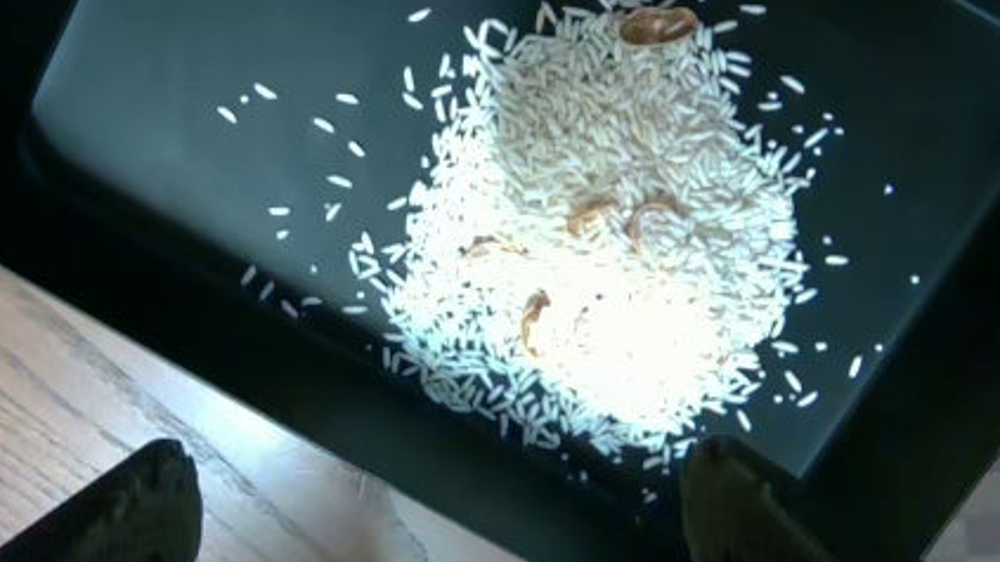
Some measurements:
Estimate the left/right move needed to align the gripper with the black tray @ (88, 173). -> 10.0 cm to the left
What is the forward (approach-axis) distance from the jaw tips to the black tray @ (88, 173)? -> 13.4 cm
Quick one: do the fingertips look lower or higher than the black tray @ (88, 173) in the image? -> lower
